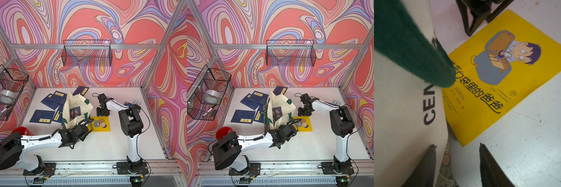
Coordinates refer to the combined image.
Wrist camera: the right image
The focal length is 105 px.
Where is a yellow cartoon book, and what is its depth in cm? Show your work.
Pixel: (509, 81)
Opposite edges: (470, 37), (520, 101)
Size in pixels = √((520 − 470)² + (101 − 37)²) = 81 px
Physical size ≈ 15.0 cm
Depth = focal length × physical size / size in pixels = 105 × 15.0 / 81 = 19.4 cm
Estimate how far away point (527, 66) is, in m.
0.180
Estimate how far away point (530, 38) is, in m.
0.193
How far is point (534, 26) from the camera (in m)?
0.198
